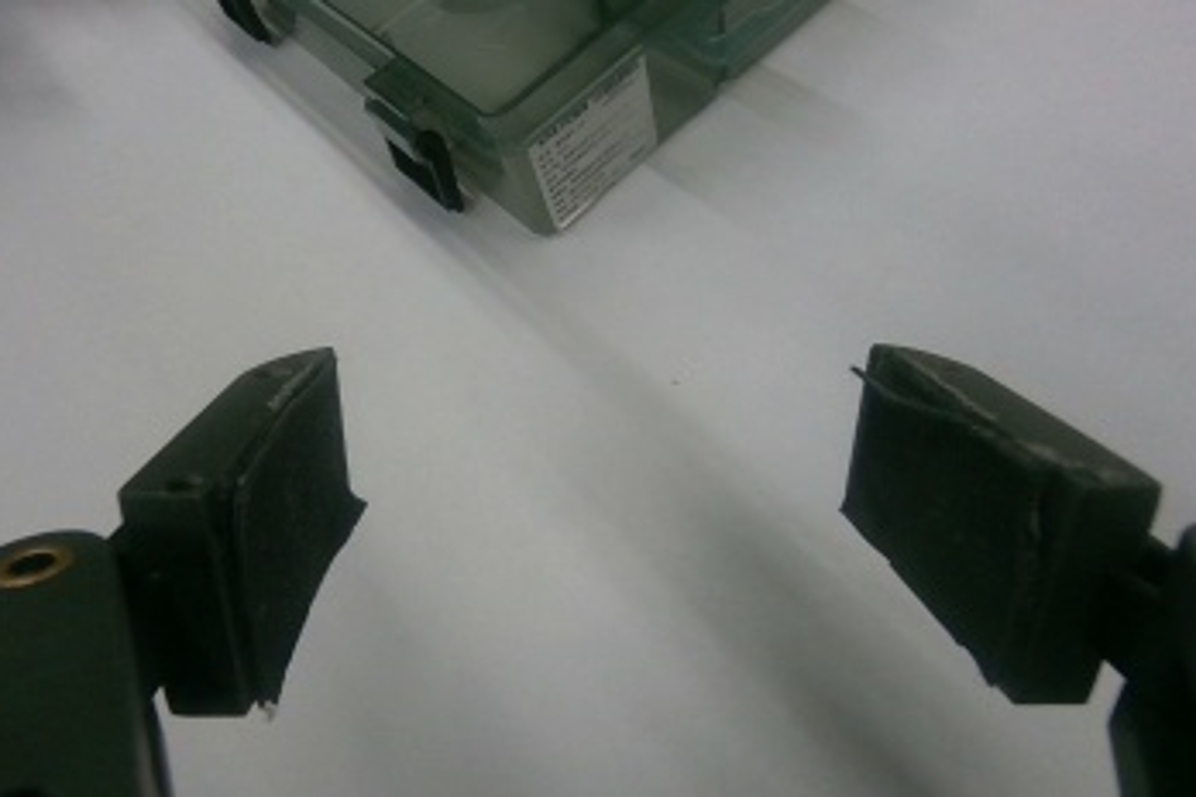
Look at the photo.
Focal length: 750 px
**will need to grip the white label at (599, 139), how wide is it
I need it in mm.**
34 millimeters.

